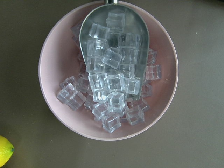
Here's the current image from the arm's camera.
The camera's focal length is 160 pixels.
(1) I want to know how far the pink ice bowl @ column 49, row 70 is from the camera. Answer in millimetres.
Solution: About 252 mm from the camera.
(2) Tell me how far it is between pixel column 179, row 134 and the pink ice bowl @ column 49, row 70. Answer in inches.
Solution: Best guess: 11.1 in.
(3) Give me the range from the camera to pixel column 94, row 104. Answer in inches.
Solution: Roughly 10.1 in.
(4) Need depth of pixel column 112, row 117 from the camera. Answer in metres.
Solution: It's 0.254 m away.
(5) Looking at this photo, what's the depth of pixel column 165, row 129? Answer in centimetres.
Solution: It's about 33.4 cm away.
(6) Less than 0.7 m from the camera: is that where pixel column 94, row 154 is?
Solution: yes
